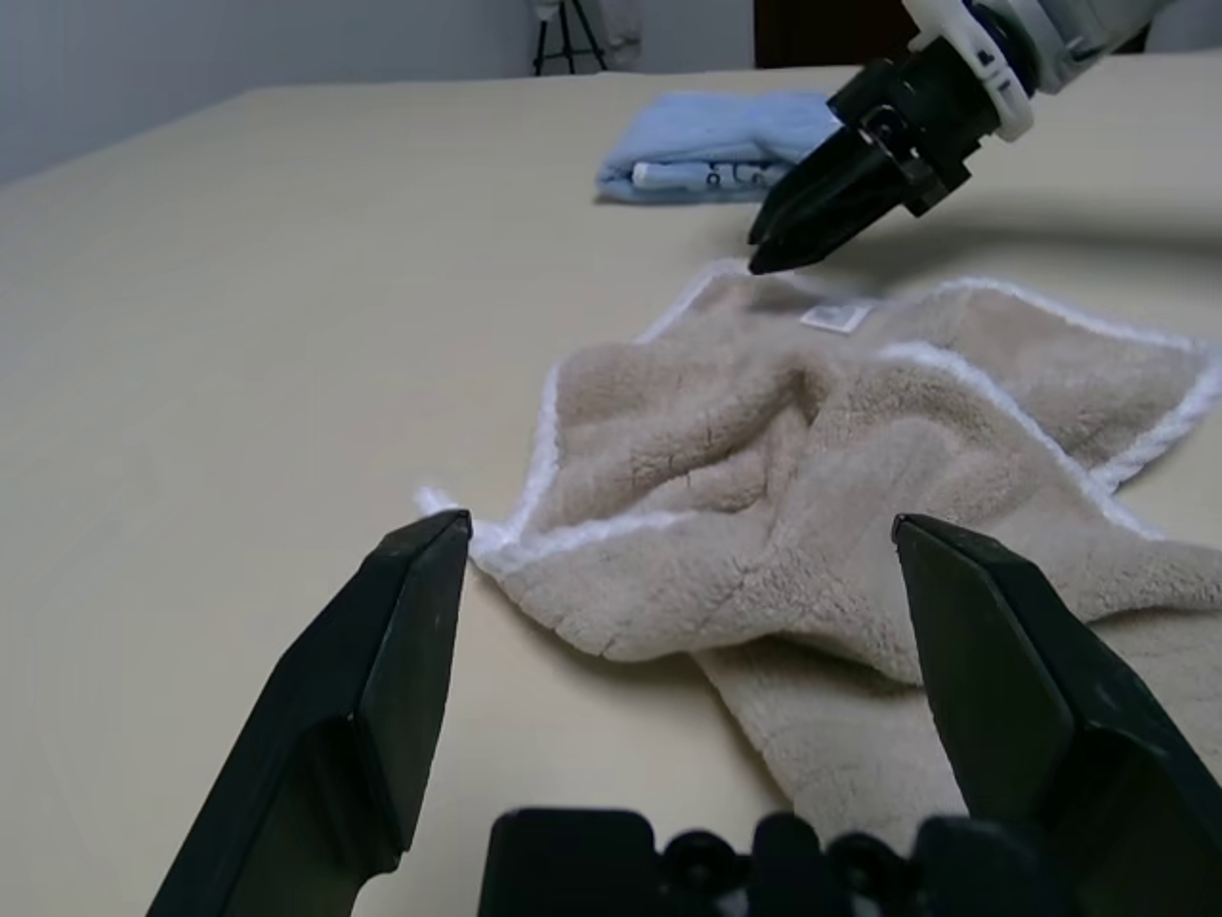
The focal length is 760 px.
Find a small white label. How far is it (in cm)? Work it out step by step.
Position in the image: (833, 316)
Edges: (803, 322), (865, 315)
Apparent size = √((865 - 803)² + (322 - 315)²) = 62 px
True size ≈ 3.0 cm
Distance from the camera = focal length × true size / apparent size = 760 × 3.0 / 62 = 36.8 cm
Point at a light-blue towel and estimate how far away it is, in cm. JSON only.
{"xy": [697, 148], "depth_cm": 49.5}
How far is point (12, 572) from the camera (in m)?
0.302
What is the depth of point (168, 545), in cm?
30.1
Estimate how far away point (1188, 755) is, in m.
0.070
